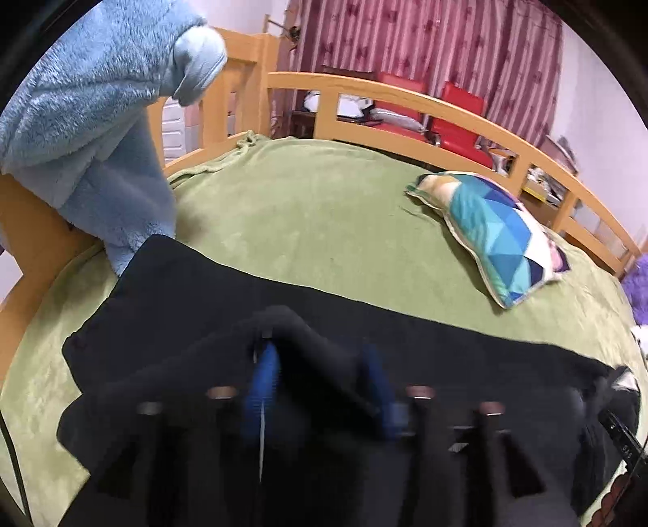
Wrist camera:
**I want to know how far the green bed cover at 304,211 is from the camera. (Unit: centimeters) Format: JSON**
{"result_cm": 41.9}

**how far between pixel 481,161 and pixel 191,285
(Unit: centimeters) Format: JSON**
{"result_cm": 170.2}

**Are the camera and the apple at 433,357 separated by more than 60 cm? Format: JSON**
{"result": null}

